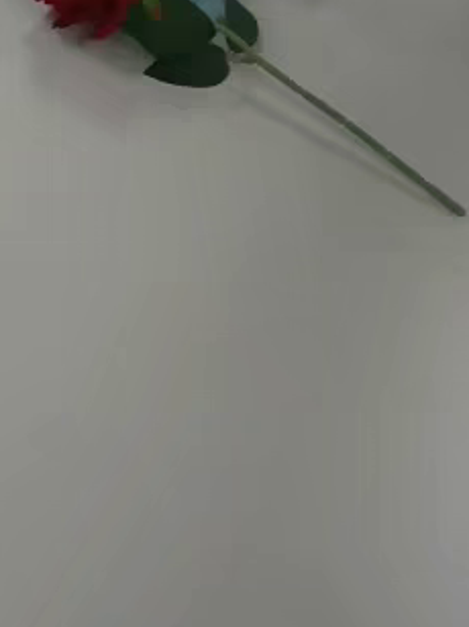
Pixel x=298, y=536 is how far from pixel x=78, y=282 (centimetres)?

17.1

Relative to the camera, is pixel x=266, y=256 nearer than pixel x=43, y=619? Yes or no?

no

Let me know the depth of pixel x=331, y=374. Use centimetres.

44.6

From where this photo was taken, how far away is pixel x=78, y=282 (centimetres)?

42.5

